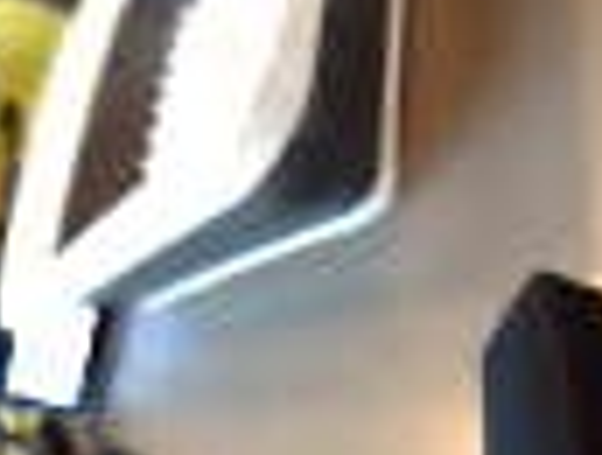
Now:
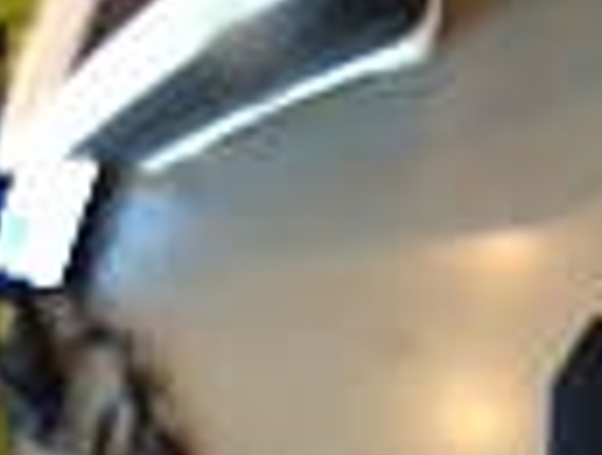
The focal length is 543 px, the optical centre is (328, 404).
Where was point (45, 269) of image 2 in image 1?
[59, 393]
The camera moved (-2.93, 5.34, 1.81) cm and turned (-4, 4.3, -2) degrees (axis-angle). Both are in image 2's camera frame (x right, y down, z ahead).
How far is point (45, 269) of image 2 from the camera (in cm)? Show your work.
Same point in image 1: (59, 393)
Lens distortion: too large to triangulate
Depth by eye ≈ 42.2 cm
